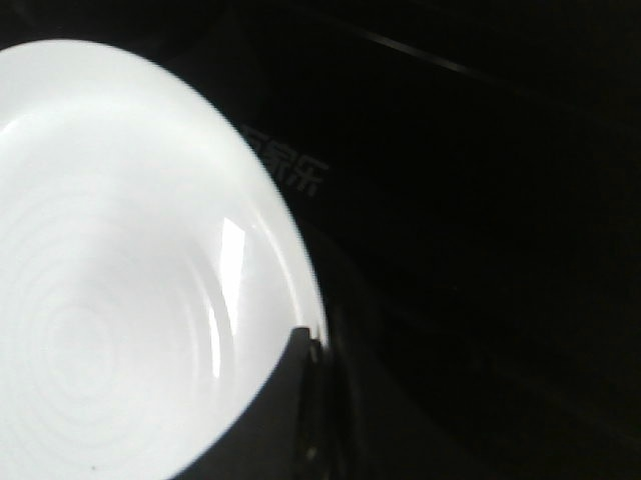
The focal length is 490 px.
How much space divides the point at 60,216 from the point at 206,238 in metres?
0.047

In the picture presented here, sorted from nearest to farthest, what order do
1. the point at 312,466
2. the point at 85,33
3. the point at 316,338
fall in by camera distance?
the point at 312,466 < the point at 316,338 < the point at 85,33

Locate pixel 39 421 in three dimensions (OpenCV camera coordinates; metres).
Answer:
(-0.080, 0.056, 0.143)

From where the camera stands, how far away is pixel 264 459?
0.213ft

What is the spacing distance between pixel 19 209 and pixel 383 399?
0.128 meters

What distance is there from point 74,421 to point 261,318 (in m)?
0.063

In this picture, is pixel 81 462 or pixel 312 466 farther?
pixel 81 462

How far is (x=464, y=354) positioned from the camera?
17.9 centimetres

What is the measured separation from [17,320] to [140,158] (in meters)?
0.061

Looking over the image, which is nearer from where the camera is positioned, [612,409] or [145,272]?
[145,272]

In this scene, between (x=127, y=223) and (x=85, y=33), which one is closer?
(x=127, y=223)

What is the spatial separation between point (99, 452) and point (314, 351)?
8.2cm

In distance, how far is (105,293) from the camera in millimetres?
145

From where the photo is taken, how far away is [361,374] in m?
0.088

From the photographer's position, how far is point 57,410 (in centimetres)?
14.3

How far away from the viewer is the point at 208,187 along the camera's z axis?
0.140 metres

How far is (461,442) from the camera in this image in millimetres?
172

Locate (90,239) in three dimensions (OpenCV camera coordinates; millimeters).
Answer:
(-68, 3, 148)

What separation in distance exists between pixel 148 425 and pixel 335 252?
9.2 centimetres

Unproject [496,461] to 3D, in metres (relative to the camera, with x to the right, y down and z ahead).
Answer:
(0.061, 0.079, 0.169)

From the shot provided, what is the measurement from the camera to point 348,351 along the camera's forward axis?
97mm

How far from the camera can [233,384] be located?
13.6cm

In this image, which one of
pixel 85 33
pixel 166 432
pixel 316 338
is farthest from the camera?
pixel 85 33
